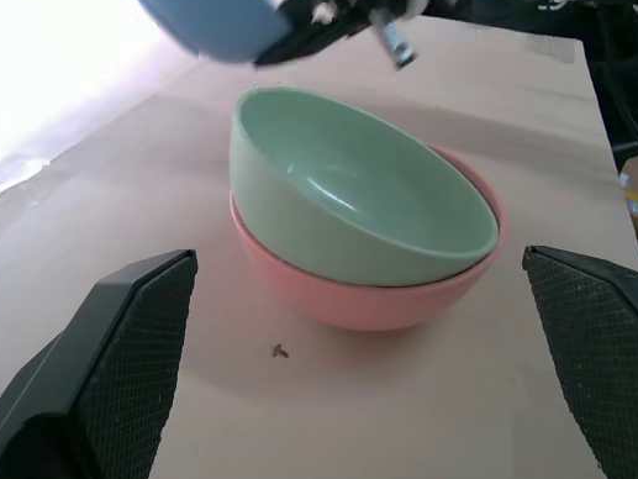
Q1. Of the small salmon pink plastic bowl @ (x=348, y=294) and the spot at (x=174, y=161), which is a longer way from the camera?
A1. the spot at (x=174, y=161)

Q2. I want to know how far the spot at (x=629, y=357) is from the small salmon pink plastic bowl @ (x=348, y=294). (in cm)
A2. 12.3 cm

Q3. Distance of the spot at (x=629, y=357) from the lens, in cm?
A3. 6.9 cm

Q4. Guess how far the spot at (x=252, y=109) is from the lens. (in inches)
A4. 9.3 in

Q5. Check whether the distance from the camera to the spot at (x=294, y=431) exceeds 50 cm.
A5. no

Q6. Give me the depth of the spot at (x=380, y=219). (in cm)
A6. 27.3 cm

